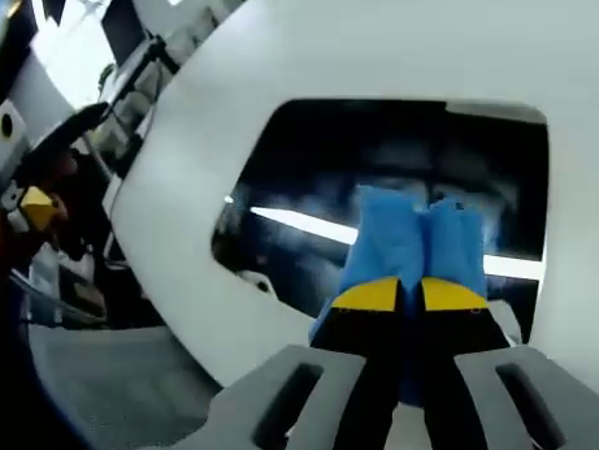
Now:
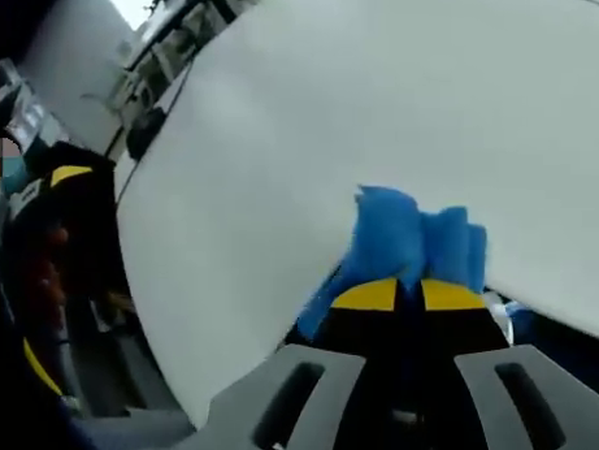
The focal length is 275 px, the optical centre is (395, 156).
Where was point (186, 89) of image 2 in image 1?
[158, 115]
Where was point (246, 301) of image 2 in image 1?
[216, 179]
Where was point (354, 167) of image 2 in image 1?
[276, 86]
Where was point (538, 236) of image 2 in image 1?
[376, 70]
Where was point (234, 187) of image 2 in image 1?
[207, 133]
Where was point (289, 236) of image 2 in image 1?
[242, 131]
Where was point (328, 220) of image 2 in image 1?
[263, 112]
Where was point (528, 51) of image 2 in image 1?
[373, 4]
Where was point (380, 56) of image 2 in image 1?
[287, 39]
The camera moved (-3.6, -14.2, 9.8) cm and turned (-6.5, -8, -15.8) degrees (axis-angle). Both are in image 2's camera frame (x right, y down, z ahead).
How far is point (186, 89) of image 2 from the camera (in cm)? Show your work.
In image 1: (158, 115)
Lens distortion: too large to triangulate
Estimated depth ≈ 34.7 cm
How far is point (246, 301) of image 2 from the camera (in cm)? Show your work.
In image 1: (216, 179)
Lens distortion: too large to triangulate
Estimated depth ≈ 14.4 cm
